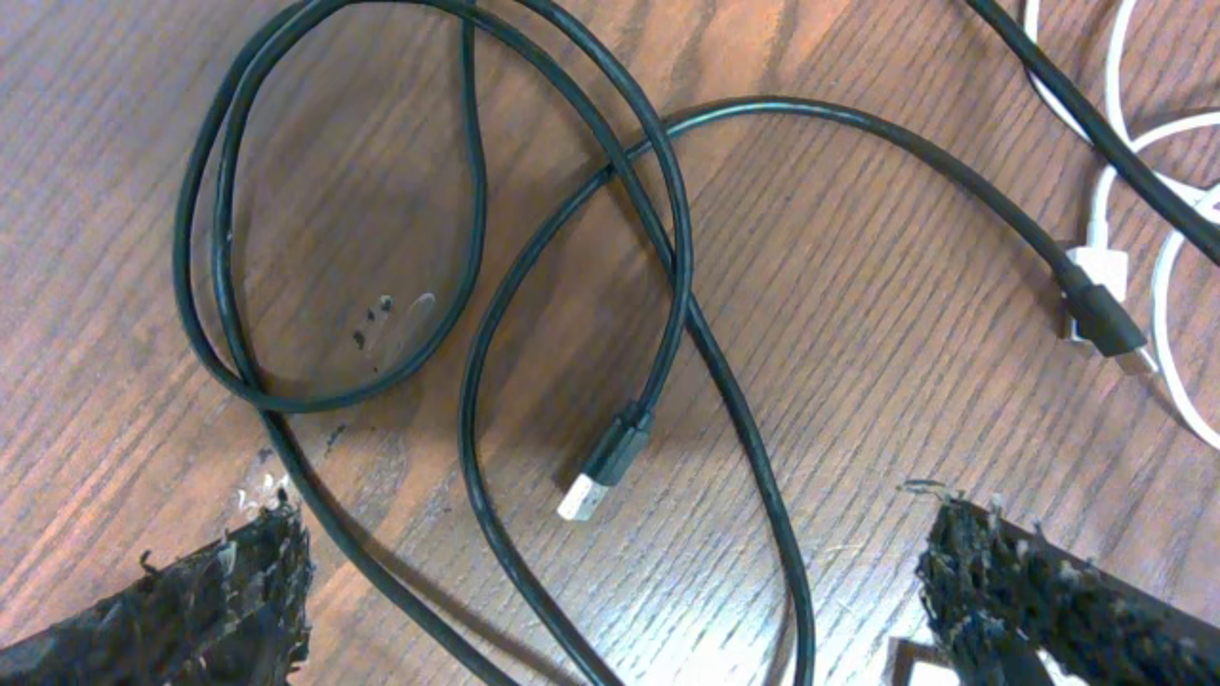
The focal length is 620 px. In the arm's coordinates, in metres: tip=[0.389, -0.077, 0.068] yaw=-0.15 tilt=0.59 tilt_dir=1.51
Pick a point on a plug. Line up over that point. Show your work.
Plug: at (624, 439)
Going straight down, the gripper lands at: (620, 511)
Error right in the picture ≈ 0.001 m
Error up in the picture ≈ 0.019 m
Picture right, in the arm's axes = (cos(yaw), sin(yaw)) = (cos(-0.15), sin(-0.15)) = (0.989, -0.149)
Picture up, in the arm's axes = (-sin(yaw), cos(yaw)) = (0.149, 0.989)
Move = error right * picture right + error up * picture up = 0.001 * (0.989, -0.149) + 0.019 * (0.149, 0.989) = (0.004, 0.019) m
Target = tip + move = (0.389, -0.077) + (0.004, 0.019) = (0.393, -0.058) m
Distance to move = sqrt(0.004^2 + 0.019^2) = 0.019 m
Lined up before moving (within 0.02 m)? 0.019 < 0.02, so yes
